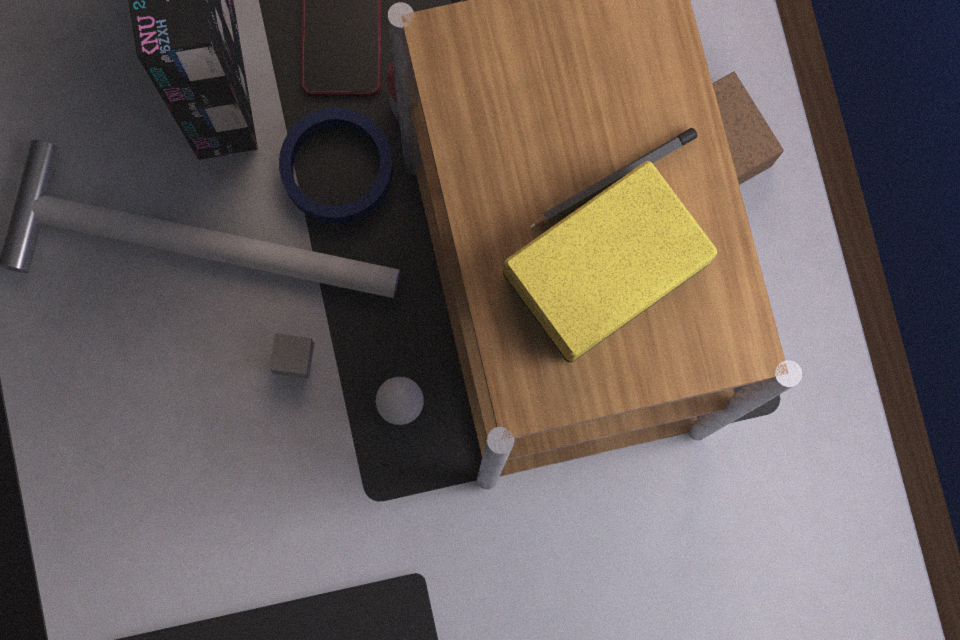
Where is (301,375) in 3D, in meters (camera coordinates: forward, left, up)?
(1.380, 0.149, -0.046)

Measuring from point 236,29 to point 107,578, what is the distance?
1.566 ft

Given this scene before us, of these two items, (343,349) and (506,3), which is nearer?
(506,3)

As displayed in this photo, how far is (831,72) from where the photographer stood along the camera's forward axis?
81.79 inches

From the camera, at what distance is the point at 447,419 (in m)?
1.393

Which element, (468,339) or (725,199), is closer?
(725,199)

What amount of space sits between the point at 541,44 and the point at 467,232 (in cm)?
13.1

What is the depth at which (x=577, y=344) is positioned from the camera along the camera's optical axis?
0.985 m

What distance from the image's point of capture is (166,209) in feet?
4.652

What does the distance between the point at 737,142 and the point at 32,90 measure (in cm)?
60.8

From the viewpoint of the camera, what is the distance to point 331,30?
143.7 centimetres

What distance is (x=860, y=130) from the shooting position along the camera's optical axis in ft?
6.600

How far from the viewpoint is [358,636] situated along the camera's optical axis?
53.22 inches

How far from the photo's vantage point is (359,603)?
1.356m

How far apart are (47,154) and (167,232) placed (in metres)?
0.123

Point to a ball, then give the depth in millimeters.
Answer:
(399, 400), 1355 millimeters

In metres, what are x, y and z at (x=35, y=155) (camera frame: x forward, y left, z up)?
(1.396, 0.376, 0.139)

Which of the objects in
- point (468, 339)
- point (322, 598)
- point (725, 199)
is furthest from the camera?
point (322, 598)
